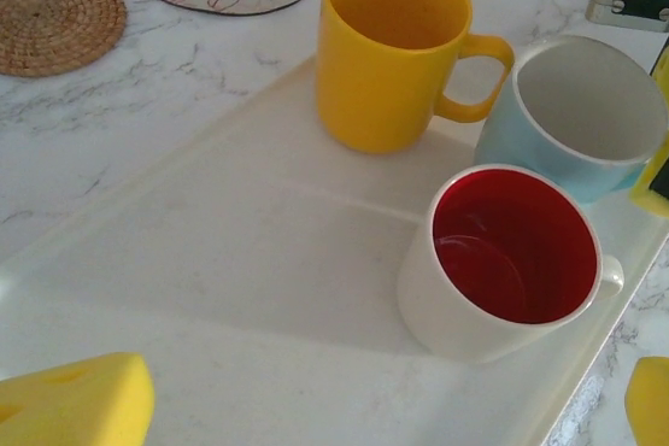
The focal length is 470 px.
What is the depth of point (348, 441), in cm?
24.1
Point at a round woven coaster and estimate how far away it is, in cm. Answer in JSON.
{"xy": [63, 13], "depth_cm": 32.3}
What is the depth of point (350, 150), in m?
0.319
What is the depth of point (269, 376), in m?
0.248
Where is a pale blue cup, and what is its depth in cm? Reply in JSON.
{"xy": [580, 116], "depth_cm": 26.8}
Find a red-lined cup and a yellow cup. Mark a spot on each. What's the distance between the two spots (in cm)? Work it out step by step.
Red-lined cup: at (504, 265), depth: about 28.6 cm
Yellow cup: at (381, 10), depth: about 29.5 cm
Offset in the image plane: about 17.6 cm
Depth offset = 29.5 - 28.6 = 0.9 cm
Total distance = sqrt(offset in the image plane^2 + depth offset^2) = sqrt(17.6^2 + 0.9^2) = 17.6 cm
